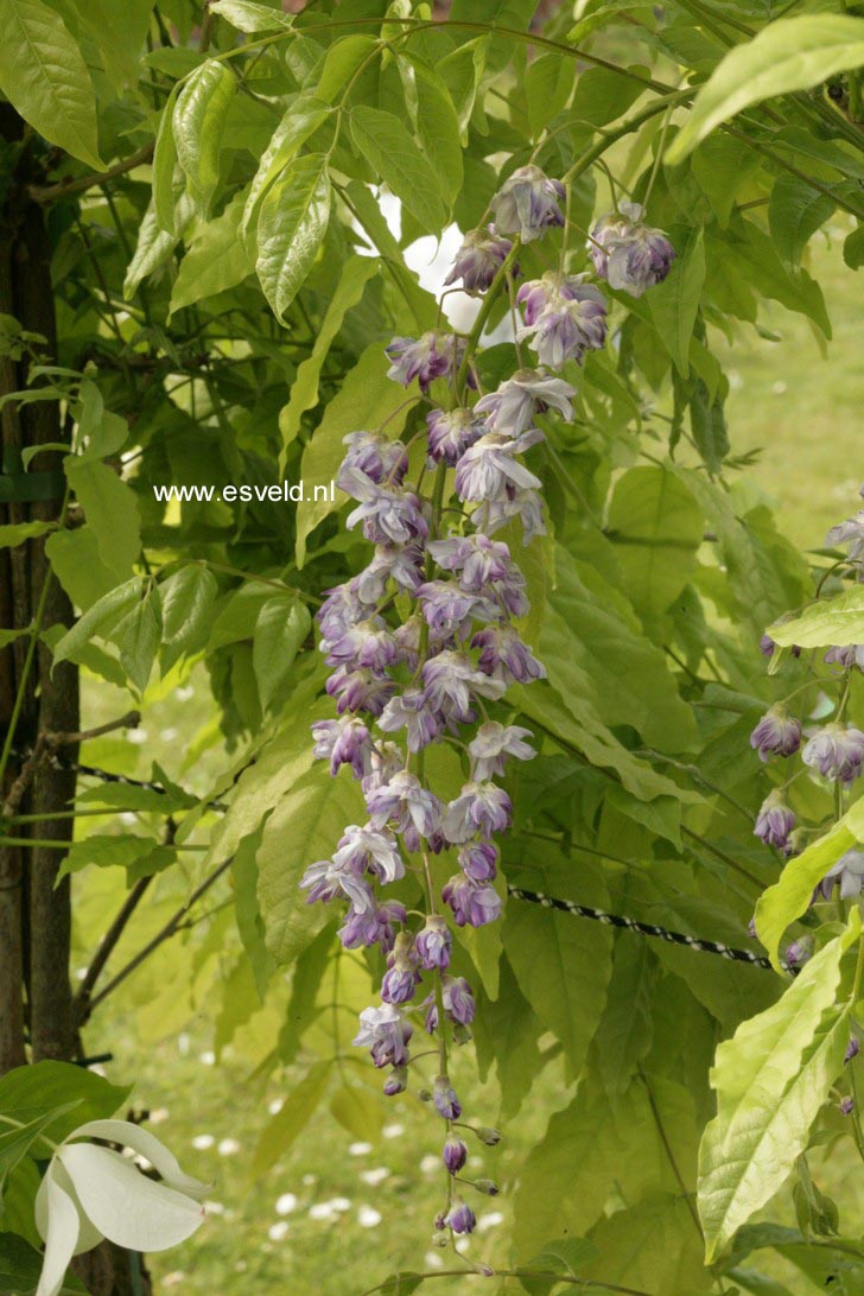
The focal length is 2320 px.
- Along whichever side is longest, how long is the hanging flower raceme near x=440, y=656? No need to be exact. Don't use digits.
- three hundred twenty-three millimetres
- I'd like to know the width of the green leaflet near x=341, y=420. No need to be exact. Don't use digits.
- twenty-six millimetres
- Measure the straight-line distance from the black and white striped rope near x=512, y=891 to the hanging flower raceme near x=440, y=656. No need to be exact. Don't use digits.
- two hundred sixty-one millimetres
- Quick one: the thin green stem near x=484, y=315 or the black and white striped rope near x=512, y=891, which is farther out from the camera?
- the black and white striped rope
